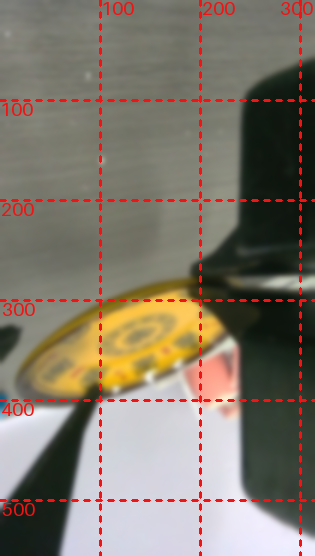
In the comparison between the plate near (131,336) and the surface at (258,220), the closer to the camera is the surface at (258,220).
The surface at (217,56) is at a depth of 215 millimeters.
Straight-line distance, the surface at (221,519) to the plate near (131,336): 525 millimeters.
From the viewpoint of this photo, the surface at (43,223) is 267 millimeters away.
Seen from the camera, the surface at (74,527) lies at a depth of 483 millimeters.
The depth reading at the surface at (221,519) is 504 millimeters.
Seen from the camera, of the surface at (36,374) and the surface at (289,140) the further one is the surface at (36,374).
